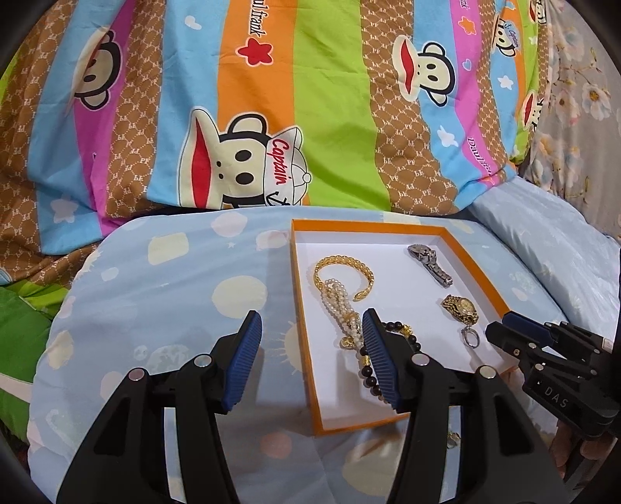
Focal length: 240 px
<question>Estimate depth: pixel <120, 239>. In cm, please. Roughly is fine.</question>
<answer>24 cm.</answer>
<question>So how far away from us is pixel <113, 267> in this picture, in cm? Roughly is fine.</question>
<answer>20 cm.</answer>
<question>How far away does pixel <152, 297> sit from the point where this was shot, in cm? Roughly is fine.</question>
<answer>18 cm.</answer>
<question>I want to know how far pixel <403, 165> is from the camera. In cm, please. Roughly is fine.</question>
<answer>41 cm.</answer>
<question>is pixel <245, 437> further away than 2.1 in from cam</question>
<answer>Yes.</answer>
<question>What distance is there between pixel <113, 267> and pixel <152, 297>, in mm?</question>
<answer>81 mm.</answer>
